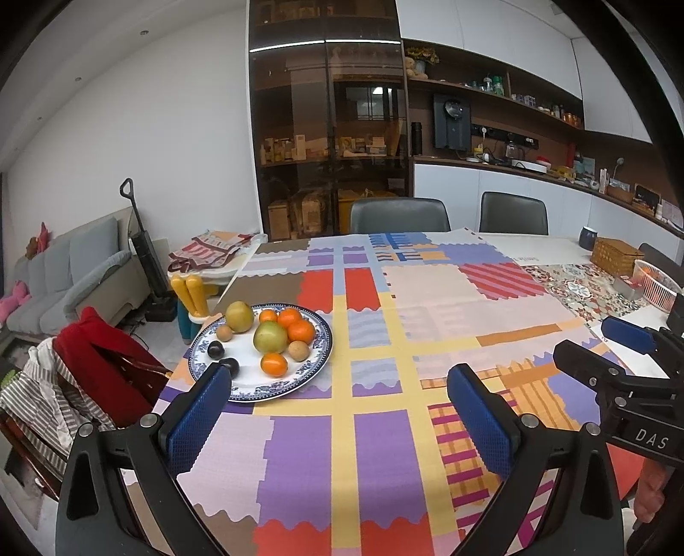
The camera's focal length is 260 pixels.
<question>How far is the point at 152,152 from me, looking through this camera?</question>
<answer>Depth: 53.4 inches.</answer>
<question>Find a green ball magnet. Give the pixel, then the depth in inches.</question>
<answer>I don't see the green ball magnet anywhere in the frame.</answer>
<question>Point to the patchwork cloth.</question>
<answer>372,449</answer>
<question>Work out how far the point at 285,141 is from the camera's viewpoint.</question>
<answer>It's 50.7 inches away.</answer>
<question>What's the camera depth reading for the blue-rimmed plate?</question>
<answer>That's 14.5 inches.</answer>
